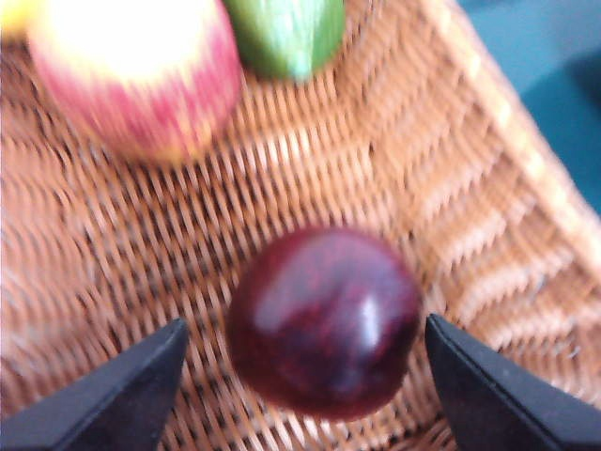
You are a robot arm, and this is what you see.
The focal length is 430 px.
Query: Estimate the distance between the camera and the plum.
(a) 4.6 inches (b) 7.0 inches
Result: a
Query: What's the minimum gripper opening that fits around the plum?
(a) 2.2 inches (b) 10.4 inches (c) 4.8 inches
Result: a
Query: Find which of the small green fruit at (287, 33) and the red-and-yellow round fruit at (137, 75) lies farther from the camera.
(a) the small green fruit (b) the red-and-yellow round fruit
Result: a
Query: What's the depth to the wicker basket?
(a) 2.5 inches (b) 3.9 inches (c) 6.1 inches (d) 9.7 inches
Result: c
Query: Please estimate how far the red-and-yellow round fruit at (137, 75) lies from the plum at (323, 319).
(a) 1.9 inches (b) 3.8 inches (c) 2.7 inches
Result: b
